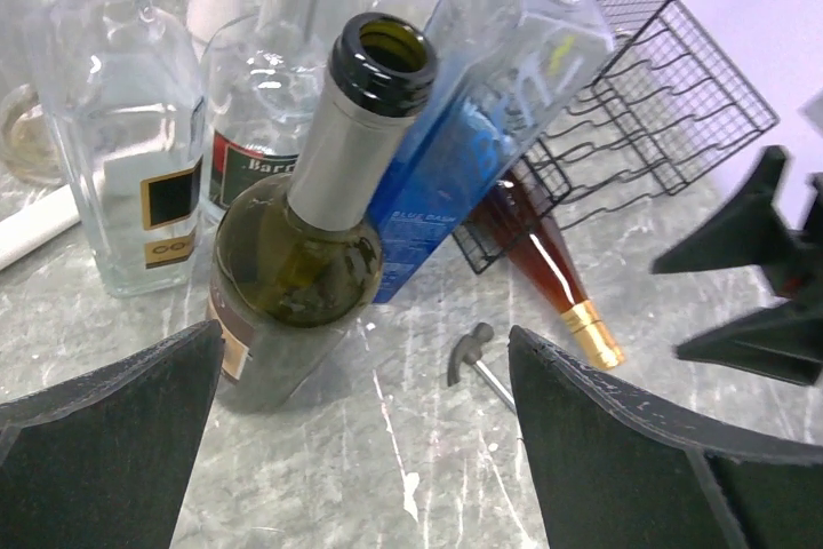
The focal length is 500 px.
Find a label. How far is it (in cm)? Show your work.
Pixel: (166, 252)
Edges: (145, 257), (193, 244)
Span in pixels = √((193 − 145)² + (257 − 244)²) = 50 px
Actual span ≈ 3.1 cm
Depth = focal length × actual span ÷ span in pixels = 500 × 3.1 ÷ 50 = 31.0 cm
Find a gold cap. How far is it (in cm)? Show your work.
Pixel: (593, 337)
Edges: (574, 307), (612, 367)
Span in pixels = √((612 − 574)² + (367 − 307)²) = 71 px
Actual span ≈ 6.1 cm
Depth = focal length × actual span ÷ span in pixels = 500 × 6.1 ÷ 71 = 43.0 cm
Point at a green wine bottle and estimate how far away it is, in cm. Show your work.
Pixel: (296, 268)
Edges: (262, 179), (382, 256)
Span in pixels = √((382 − 262)² + (256 − 179)²) = 143 px
Actual span ≈ 5.8 cm
Depth = focal length × actual span ÷ span in pixels = 500 × 5.8 ÷ 143 = 20.3 cm
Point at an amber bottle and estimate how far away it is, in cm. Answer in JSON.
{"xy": [522, 233], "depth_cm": 45.3}
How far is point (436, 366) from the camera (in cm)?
42.4
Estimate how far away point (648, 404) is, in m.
0.090
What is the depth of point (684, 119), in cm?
74.6
